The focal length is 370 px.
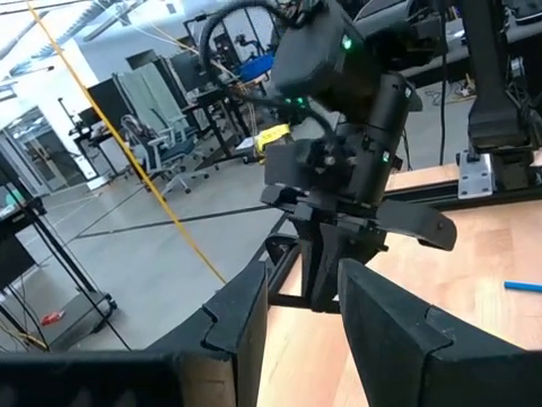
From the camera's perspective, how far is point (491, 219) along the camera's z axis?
1.887ft

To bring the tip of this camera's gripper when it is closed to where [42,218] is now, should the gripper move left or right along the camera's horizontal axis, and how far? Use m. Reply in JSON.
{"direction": "left", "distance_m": 1.618}

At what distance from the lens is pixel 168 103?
512.0 cm

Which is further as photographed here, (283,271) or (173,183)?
(173,183)

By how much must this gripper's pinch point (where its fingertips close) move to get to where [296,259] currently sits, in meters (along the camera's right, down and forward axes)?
(0.040, 0.087, 0.591)

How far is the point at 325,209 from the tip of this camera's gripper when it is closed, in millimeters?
182

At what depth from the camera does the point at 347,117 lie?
293 mm

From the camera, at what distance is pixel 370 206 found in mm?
284

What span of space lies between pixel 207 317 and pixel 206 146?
540.8cm

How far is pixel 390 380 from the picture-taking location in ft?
0.24

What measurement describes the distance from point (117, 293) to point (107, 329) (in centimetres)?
42.8

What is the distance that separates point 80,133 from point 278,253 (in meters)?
5.65

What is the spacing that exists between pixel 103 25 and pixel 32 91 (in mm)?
1393

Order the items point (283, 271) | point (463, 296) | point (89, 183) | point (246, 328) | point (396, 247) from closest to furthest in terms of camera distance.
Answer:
point (246, 328) < point (463, 296) < point (396, 247) < point (283, 271) < point (89, 183)

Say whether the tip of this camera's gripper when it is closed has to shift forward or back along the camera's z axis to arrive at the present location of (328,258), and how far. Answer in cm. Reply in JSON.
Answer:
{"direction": "forward", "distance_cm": 18.3}

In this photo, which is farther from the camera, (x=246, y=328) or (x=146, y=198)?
(x=146, y=198)

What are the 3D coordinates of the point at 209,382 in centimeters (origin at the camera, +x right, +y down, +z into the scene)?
(-0.8, 2.4, 4.8)

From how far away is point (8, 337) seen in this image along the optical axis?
8.151 feet

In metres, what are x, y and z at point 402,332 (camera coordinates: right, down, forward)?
(0.024, 0.024, 0.067)

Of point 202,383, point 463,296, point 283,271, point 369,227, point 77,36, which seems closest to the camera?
point 202,383

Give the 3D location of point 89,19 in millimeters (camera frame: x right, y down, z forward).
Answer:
(-2573, -2603, 5117)

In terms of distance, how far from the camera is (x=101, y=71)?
17.312 ft

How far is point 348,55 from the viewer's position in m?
0.26

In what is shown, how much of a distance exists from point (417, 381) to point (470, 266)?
1.696ft

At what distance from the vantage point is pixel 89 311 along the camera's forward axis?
2.59 metres

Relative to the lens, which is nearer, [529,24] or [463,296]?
[463,296]

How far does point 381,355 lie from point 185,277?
272.3 cm
